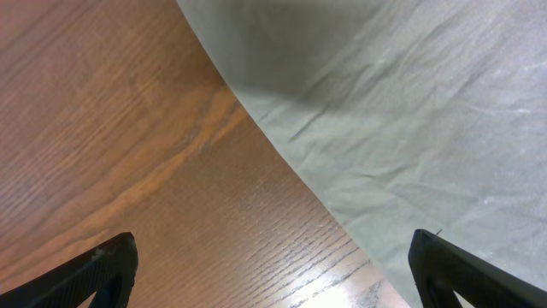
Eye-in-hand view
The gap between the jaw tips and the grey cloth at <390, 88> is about 16.8 centimeters.
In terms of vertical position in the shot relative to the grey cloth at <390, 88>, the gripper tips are further down.
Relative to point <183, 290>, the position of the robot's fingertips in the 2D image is higher.
